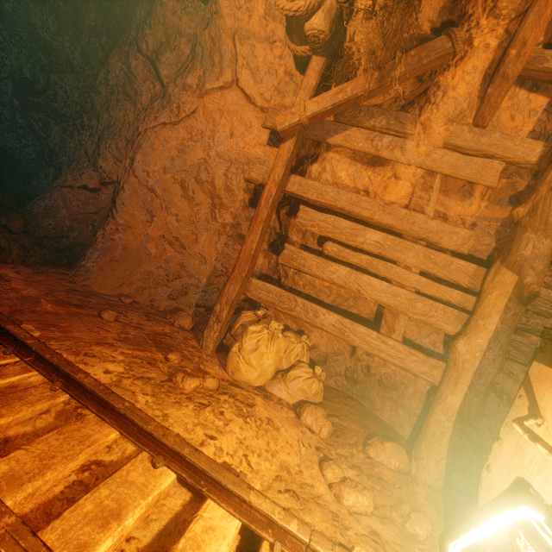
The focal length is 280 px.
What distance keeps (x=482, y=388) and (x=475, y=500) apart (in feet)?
3.60

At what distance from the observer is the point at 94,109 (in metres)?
4.86

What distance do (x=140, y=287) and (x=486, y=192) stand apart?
448cm

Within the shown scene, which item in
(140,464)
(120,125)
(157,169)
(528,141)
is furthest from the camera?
(120,125)

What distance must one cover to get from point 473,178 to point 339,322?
199 centimetres

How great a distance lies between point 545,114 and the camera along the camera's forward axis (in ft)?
9.15

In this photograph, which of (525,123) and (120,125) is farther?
(120,125)

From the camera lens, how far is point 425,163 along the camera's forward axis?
9.55ft

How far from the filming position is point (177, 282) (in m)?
4.12

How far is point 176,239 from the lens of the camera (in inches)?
162

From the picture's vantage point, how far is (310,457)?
2.32m

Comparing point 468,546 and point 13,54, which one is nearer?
point 468,546

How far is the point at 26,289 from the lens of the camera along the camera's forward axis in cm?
301

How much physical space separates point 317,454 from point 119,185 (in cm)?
446

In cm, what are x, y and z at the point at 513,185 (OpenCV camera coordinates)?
(247, -94, 286)

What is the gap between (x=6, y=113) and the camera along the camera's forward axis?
20.2ft

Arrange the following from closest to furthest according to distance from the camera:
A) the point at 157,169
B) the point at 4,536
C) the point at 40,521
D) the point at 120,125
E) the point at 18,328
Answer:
the point at 4,536
the point at 40,521
the point at 18,328
the point at 157,169
the point at 120,125

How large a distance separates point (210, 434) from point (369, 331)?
189cm

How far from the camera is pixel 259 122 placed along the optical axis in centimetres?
380

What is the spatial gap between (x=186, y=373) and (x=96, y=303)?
6.02ft

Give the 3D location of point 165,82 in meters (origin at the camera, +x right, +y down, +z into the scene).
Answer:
(-1.73, -3.03, 4.32)

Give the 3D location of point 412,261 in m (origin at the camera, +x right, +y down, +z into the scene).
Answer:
(1.44, -0.15, 2.92)

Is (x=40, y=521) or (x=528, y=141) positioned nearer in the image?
(x=40, y=521)
